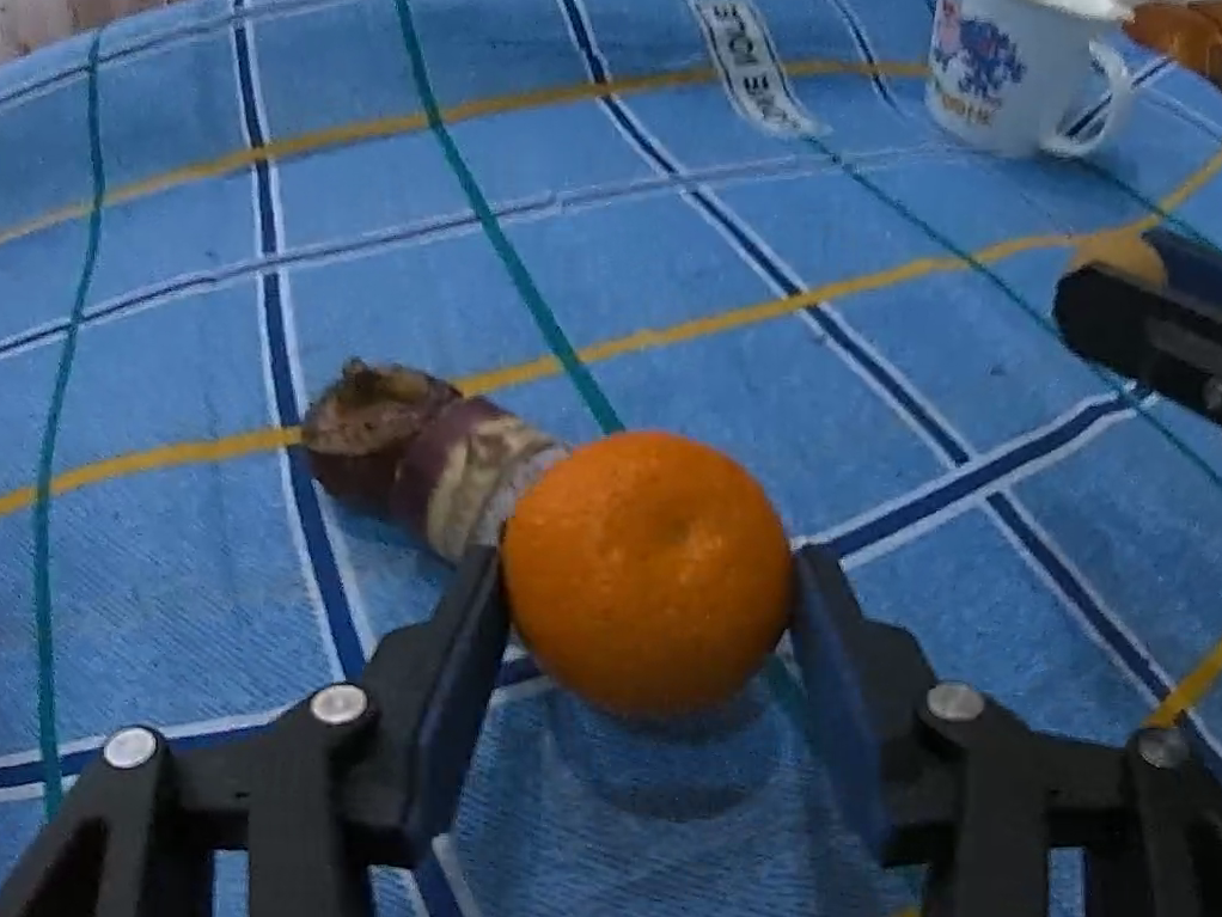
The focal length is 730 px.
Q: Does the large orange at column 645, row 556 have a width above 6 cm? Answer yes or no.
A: no
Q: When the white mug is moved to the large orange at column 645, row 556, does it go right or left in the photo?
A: left
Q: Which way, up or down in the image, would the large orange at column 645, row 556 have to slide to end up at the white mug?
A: up
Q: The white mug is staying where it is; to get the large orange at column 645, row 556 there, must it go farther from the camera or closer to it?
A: farther
